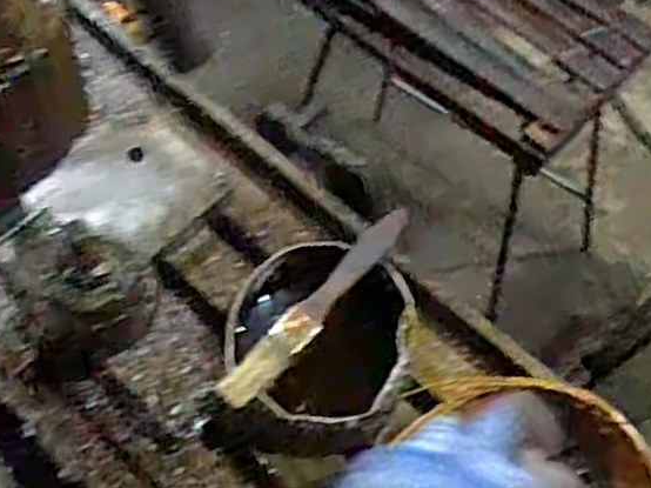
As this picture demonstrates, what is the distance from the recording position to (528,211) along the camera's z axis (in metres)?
1.655

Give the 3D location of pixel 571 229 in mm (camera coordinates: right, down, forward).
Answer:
(465, -27, 1622)

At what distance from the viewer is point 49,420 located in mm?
495

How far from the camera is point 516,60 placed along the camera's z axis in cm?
103.2

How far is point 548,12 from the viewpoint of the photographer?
3.589 feet

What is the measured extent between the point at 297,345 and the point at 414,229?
1.203 metres

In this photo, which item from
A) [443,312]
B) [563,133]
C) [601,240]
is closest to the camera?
[443,312]

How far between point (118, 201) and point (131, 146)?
43 mm

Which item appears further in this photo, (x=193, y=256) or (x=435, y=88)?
(x=435, y=88)

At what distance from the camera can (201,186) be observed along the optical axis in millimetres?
558

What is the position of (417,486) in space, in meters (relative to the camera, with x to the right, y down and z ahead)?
(0.034, 0.089, 0.320)

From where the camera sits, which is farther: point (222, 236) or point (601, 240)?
point (601, 240)

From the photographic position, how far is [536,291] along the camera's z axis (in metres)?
1.683

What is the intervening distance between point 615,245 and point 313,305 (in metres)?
1.297

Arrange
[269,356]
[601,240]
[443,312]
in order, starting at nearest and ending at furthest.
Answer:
[269,356]
[443,312]
[601,240]

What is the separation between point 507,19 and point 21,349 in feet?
2.637

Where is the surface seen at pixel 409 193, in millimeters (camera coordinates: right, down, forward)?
(161, -97, 1641)

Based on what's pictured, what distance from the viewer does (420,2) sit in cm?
110.0

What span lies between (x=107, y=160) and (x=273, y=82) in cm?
92.7

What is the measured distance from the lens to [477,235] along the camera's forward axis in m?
1.607

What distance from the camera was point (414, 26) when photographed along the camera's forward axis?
107.3 centimetres

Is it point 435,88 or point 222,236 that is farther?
point 435,88
